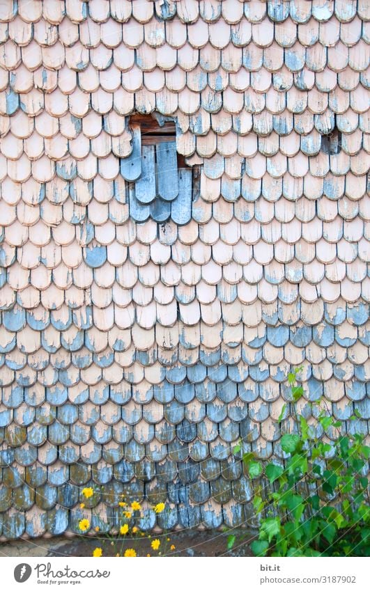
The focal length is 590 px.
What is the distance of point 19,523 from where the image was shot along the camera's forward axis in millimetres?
3334

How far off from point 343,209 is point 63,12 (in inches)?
73.8

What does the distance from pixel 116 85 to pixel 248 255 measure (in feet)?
3.89

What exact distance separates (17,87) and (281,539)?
275 centimetres

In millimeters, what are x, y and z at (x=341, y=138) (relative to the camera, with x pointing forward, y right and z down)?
(3344, 886, -890)

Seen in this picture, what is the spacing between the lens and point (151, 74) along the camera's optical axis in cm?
324

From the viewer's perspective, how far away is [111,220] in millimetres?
3309

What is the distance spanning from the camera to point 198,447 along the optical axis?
3.38 meters

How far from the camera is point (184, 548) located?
10.9ft

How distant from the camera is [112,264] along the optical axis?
3.33 metres

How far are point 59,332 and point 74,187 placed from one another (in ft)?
2.68

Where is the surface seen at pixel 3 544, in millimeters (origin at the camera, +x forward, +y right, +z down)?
(3346, -1025, 1407)

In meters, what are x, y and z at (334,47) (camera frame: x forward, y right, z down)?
(3.27, 0.83, -1.37)

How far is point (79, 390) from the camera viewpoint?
11.0 feet

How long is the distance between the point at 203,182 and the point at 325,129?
75 cm

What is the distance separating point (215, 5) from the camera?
3207 mm

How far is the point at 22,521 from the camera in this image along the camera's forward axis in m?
3.34

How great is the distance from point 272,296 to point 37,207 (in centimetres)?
141
